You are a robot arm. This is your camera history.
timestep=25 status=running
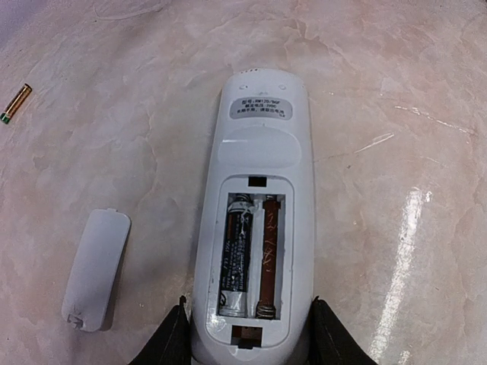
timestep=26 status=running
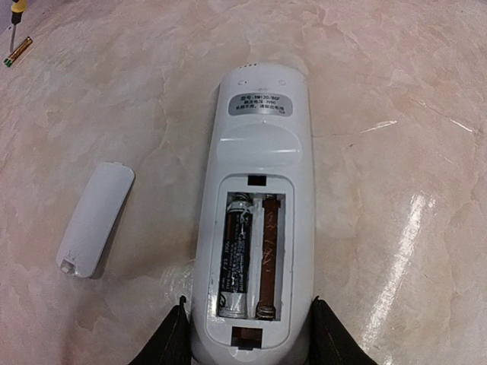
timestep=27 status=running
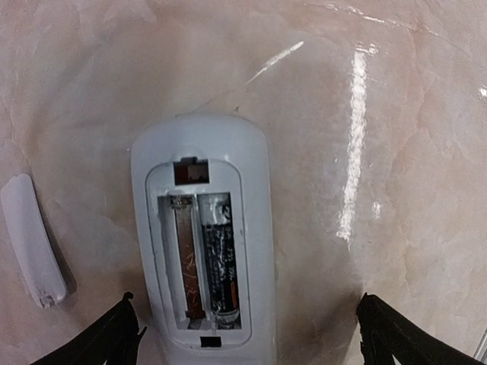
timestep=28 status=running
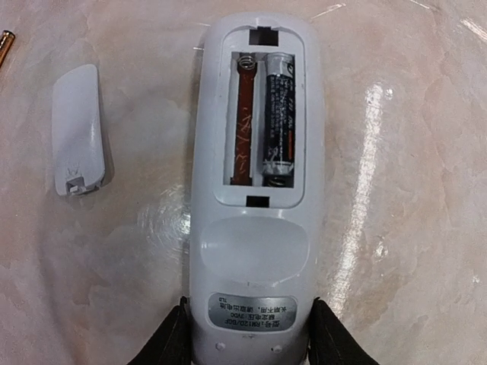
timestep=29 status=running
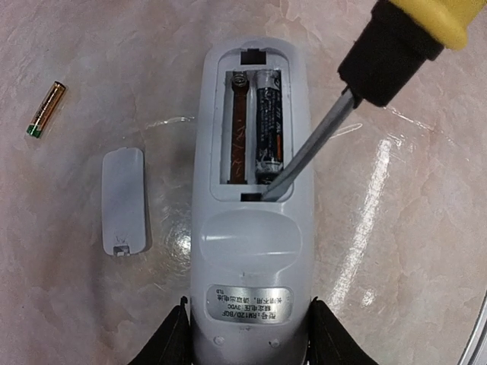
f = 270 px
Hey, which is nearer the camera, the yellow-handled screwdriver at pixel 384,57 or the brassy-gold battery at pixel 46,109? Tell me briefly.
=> Looks like the yellow-handled screwdriver.
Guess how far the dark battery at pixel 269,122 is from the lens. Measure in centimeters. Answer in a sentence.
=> It's roughly 9.2 centimeters from the lens.
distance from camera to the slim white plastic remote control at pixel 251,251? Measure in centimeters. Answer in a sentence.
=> It's about 8.4 centimeters away.
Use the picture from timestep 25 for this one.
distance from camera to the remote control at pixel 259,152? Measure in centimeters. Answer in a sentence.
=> The depth is 10.8 centimeters.
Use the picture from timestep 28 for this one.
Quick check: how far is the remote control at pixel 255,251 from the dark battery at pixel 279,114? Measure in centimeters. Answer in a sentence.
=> My estimate is 4.3 centimeters.
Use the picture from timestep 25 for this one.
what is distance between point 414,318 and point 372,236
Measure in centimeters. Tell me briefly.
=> ~4.3 centimeters
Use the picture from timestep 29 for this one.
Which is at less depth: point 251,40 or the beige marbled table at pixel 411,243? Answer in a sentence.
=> Point 251,40 is closer to the camera.
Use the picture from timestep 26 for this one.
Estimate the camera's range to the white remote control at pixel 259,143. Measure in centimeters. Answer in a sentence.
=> Its depth is about 10.8 centimeters.
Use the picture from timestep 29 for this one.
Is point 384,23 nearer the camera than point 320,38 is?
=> Yes.
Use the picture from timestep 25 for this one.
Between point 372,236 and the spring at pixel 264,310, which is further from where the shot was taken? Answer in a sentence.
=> Point 372,236 is further.
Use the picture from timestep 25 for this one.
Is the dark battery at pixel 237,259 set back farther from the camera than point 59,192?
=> No.
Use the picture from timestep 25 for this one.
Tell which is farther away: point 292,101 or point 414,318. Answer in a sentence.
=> It would be point 292,101.
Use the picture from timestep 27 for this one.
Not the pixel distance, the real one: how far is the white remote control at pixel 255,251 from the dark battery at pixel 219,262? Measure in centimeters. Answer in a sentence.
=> It's about 1.1 centimeters.
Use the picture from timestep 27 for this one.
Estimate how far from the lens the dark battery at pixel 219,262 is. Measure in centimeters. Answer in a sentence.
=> It's roughly 7.9 centimeters from the lens.
